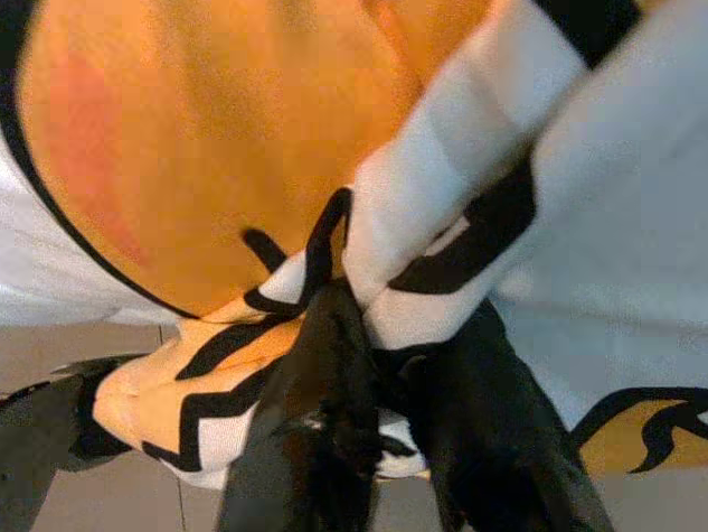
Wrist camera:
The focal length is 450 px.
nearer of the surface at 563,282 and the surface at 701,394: the surface at 563,282
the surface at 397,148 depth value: 6.9cm
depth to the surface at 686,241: 8.2cm
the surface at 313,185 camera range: 8.7cm
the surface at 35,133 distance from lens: 8.0cm
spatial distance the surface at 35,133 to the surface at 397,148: 6.5cm
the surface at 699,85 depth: 6.1cm
